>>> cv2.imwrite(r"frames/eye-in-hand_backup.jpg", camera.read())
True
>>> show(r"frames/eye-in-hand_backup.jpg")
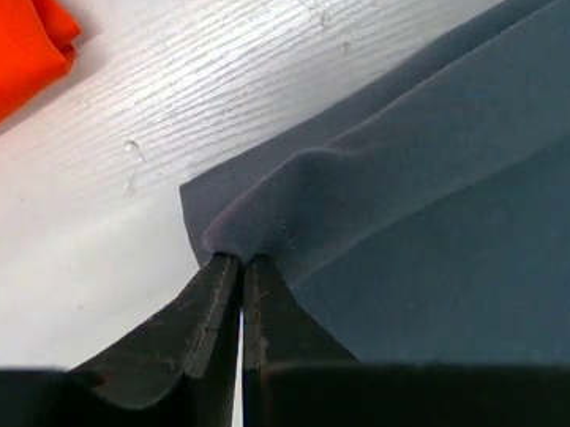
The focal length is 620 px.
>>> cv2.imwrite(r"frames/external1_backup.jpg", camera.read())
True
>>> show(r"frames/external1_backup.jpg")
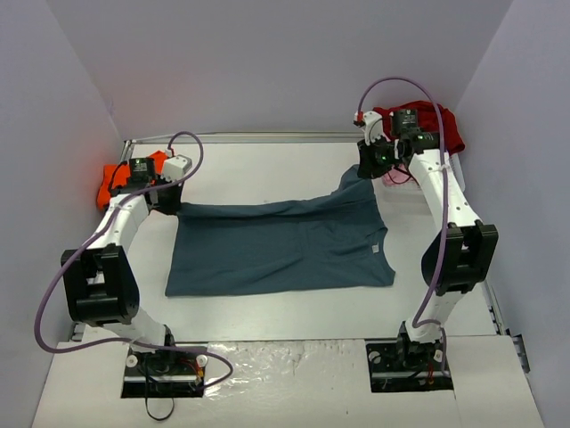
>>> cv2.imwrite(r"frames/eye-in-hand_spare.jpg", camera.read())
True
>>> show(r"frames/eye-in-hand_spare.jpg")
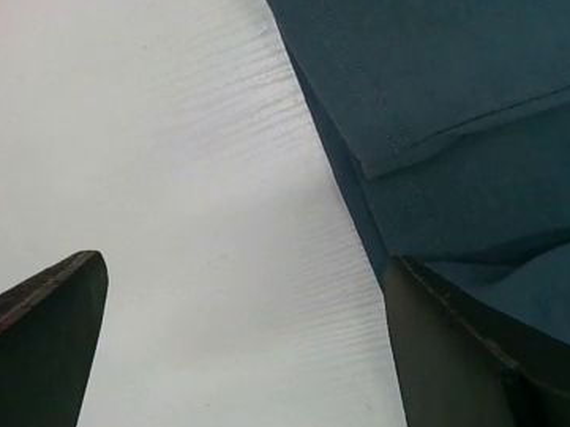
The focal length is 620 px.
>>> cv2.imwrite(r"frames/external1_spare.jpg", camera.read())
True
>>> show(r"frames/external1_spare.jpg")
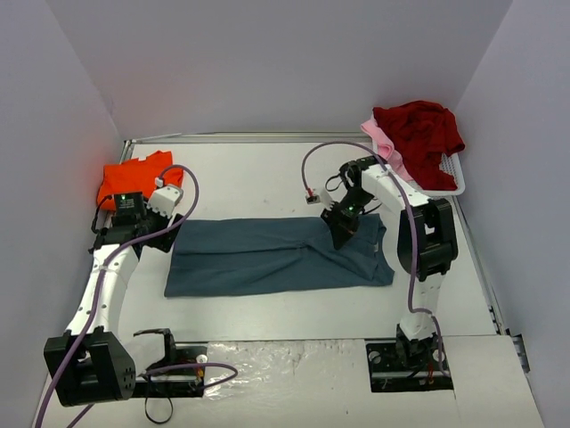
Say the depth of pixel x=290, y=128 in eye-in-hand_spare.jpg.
about 270 millimetres

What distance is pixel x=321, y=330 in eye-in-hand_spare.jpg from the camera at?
about 287 millimetres

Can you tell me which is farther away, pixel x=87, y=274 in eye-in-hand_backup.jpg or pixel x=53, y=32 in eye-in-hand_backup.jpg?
pixel x=87, y=274 in eye-in-hand_backup.jpg

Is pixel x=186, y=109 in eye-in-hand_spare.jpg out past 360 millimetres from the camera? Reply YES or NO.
NO

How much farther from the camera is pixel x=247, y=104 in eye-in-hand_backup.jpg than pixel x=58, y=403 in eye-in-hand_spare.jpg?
119 millimetres

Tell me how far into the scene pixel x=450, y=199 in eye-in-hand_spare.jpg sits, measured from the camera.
about 256 millimetres

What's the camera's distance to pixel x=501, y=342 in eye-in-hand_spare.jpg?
about 91 millimetres

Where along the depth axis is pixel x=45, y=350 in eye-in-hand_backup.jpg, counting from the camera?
about 264 millimetres

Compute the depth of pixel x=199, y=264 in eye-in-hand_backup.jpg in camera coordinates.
about 253 millimetres

